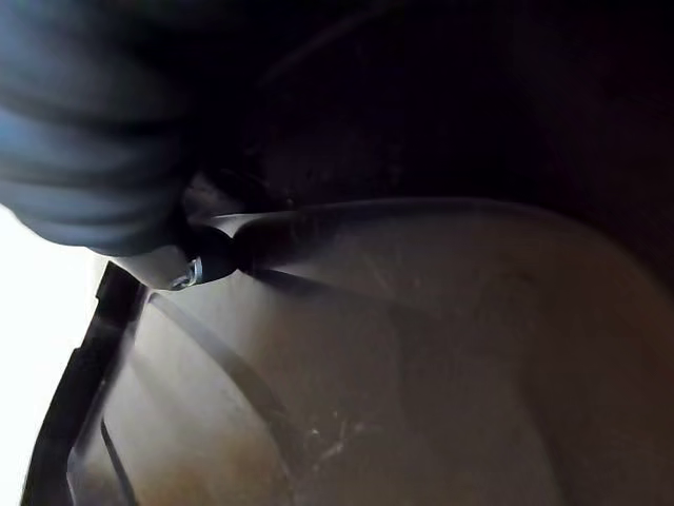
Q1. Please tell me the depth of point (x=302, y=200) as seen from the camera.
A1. roughly 10 cm

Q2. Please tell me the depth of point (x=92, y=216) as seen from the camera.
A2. roughly 7 cm

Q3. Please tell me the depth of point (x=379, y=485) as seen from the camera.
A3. roughly 9 cm

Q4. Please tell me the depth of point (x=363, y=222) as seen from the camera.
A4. roughly 9 cm

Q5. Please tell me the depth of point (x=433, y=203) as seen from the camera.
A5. roughly 9 cm

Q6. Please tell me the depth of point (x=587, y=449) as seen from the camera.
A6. roughly 7 cm

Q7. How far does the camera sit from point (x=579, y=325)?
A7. roughly 7 cm

